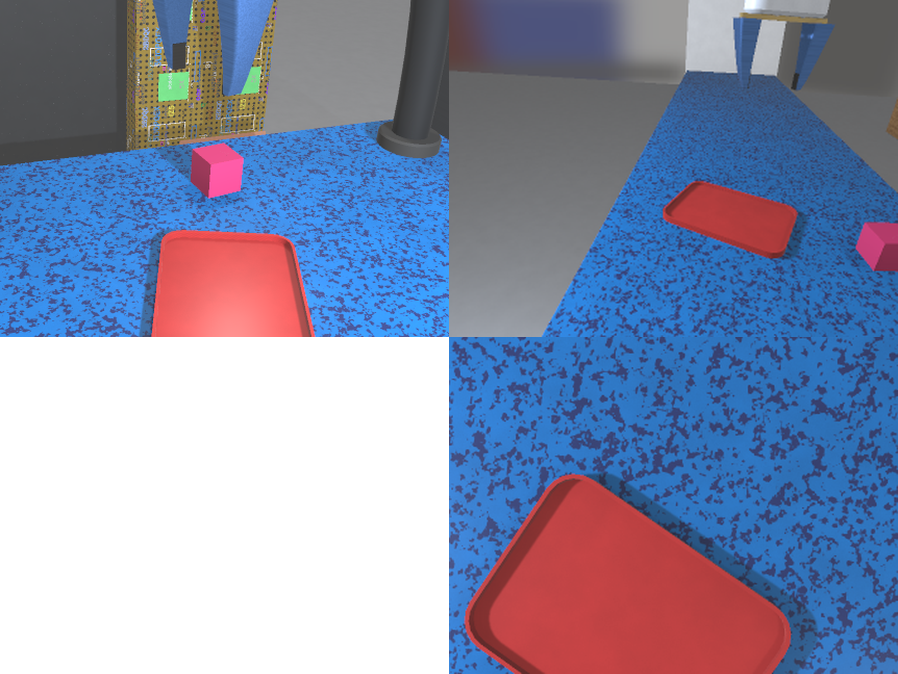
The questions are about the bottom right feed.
- estimated depth of the point at (485, 385): 0.356 m
- the point at (535, 403) → the tray near (627, 627) length: 0.165 m
- the point at (588, 469) camera distance: 0.350 m
- point-to-point distance the point at (553, 655)–the point at (485, 385): 0.190 m
- camera range to the point at (536, 436): 0.353 m
